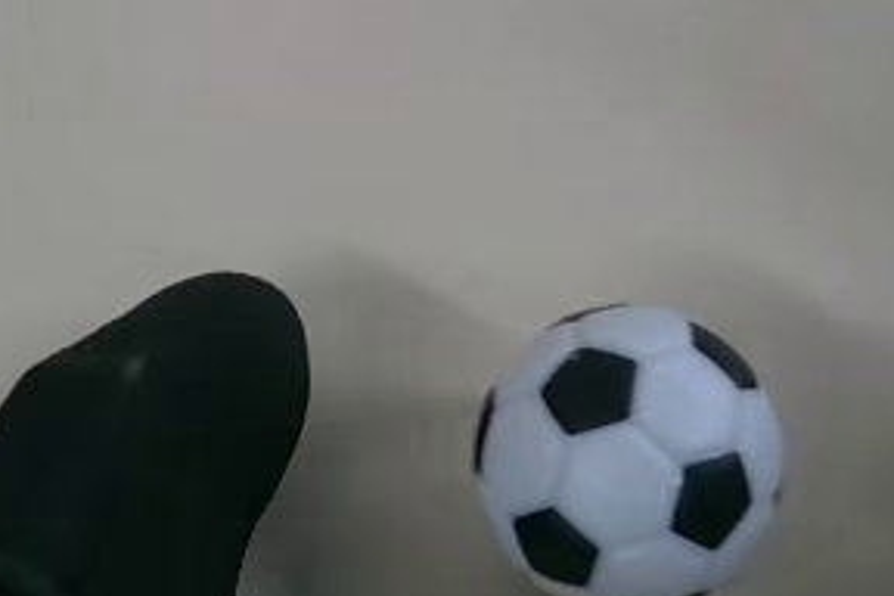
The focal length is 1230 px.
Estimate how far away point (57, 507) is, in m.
0.064
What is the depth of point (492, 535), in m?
0.093
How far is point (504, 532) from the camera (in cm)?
8.6
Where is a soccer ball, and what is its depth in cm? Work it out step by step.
Position in the image: (625, 457)
Opposite edges: (496, 527), (765, 392)
Apparent size = sqrt((765 - 496)^2 + (527 - 392)^2) = 301 px
Real size ≈ 2.2 cm
Depth = focal length * real size / apparent size = 1230 * 2.2 / 301 = 9.0 cm
